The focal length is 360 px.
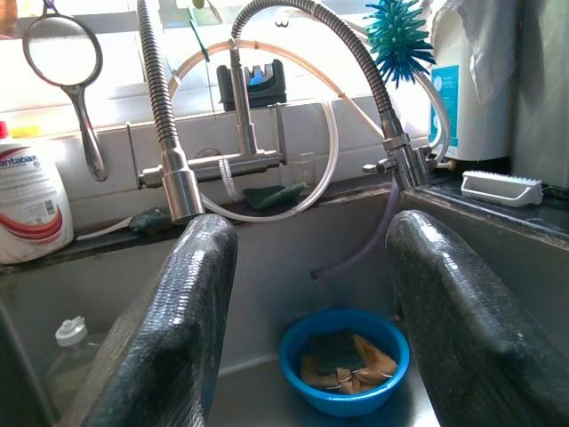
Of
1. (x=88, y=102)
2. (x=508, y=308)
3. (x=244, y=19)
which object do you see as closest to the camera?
(x=508, y=308)

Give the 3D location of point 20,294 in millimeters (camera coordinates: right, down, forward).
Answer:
(-301, 94, 391)

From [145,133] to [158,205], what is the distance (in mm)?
93

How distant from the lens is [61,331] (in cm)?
36.5

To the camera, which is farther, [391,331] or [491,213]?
[391,331]

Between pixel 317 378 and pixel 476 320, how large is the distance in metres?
0.420

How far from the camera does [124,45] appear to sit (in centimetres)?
48.9

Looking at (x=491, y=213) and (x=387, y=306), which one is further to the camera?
(x=387, y=306)

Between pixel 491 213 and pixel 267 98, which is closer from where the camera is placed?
pixel 491 213

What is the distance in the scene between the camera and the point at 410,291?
0.086 meters

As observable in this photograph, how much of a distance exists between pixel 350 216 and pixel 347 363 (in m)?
0.194

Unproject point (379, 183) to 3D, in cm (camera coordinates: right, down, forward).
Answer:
(13.0, -3.9, 50.8)

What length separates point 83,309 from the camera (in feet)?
1.359

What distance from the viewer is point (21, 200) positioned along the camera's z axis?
38.2cm

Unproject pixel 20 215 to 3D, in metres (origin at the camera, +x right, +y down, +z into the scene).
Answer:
(-0.293, 0.006, 0.382)

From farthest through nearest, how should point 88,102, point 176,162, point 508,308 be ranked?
point 88,102 > point 176,162 > point 508,308

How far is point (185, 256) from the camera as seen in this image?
7.1cm

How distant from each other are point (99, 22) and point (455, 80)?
0.431 metres

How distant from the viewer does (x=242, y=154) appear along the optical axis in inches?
17.58

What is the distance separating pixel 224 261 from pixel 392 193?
1.459 feet

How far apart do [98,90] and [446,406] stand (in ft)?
1.746

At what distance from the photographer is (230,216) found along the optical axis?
0.424 m

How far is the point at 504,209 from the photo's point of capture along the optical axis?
0.356 m
